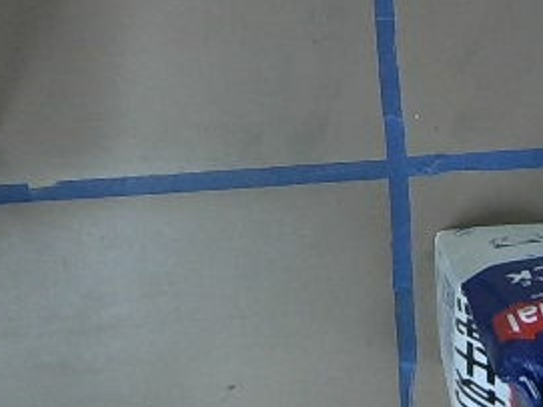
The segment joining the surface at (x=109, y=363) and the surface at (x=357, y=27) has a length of 21.8 centimetres.
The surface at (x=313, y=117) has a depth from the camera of 47.3 centimetres.
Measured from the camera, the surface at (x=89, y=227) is 49.8 centimetres away.
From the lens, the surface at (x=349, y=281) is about 48.7 centimetres away.
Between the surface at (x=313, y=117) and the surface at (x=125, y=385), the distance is 17.3 centimetres.
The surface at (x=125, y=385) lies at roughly 51.2 centimetres from the camera.
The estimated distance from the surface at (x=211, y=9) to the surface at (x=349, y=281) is 15.7 centimetres.
